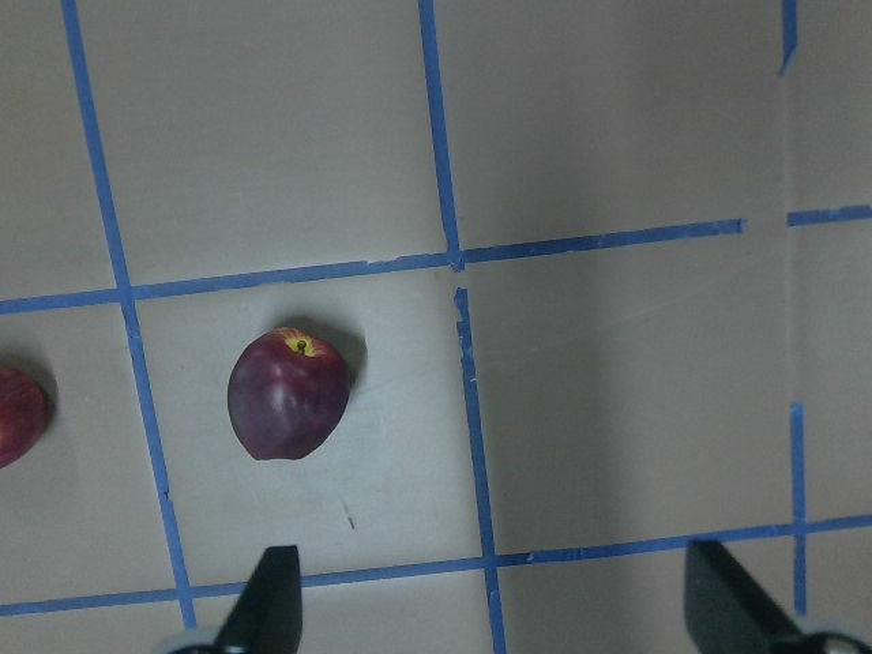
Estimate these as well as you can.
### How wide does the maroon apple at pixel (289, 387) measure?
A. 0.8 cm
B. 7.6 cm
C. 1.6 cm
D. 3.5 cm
B

